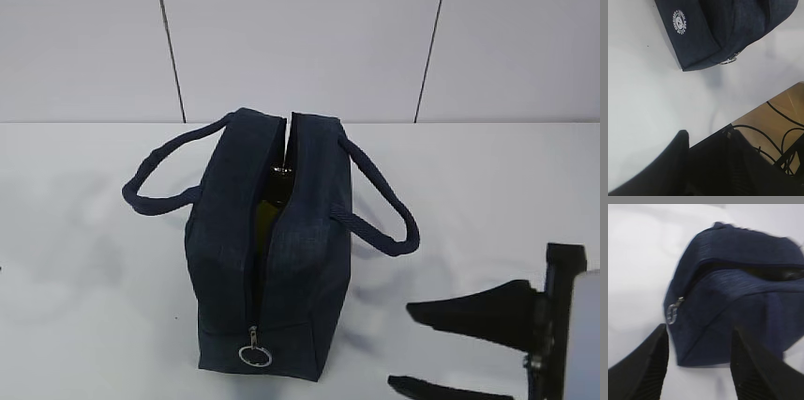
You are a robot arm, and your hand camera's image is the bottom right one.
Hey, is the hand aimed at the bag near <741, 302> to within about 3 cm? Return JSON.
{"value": false}
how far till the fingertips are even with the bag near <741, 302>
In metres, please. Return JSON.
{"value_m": 0.091}
